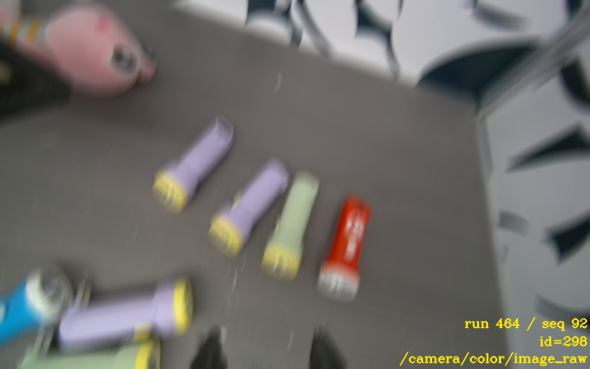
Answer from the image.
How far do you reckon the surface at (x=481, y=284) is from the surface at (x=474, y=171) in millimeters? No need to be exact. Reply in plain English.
approx 183 millimetres
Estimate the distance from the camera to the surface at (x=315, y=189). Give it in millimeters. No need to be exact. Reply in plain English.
About 345 millimetres.
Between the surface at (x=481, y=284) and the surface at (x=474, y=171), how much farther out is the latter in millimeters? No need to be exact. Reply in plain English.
I'd say 92 millimetres.
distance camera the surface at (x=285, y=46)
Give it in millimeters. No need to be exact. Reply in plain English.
Approximately 507 millimetres.
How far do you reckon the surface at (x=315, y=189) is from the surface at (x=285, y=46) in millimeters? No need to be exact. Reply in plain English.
I get 308 millimetres.
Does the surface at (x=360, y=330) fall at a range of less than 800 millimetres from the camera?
Yes
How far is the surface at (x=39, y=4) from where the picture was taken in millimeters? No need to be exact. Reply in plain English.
418 millimetres or so.
